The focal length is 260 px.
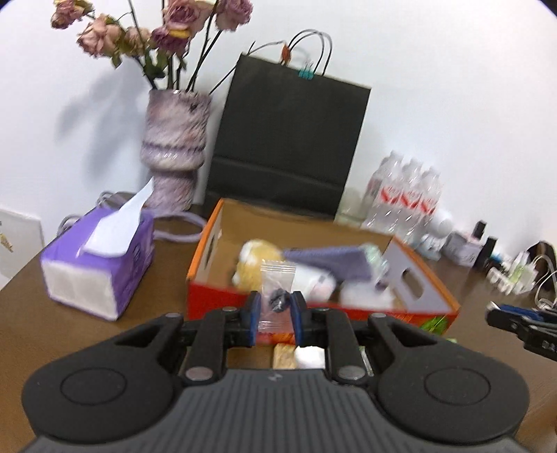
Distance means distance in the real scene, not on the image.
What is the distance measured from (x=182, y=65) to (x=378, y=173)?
481 mm

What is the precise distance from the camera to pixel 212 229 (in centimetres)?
34.2

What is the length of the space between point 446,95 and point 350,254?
1.943 ft

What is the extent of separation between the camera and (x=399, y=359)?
6.2 centimetres

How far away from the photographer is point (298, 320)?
104 mm

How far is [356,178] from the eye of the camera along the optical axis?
0.603 m

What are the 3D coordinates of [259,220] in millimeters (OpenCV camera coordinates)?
(-29, -23, 438)

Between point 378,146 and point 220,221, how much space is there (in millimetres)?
416

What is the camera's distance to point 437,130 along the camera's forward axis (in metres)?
0.552

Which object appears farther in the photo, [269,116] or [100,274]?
[269,116]

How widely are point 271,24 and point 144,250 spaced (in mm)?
524

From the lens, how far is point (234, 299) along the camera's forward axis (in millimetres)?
224

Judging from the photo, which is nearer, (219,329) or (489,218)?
(219,329)

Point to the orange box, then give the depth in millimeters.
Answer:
(222,299), 224 millimeters

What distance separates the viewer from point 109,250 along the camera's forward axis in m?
0.207

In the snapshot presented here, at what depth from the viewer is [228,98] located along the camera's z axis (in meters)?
0.405

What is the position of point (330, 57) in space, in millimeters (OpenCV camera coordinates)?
(122, -393, 475)

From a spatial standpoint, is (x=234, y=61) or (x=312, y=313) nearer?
(x=312, y=313)
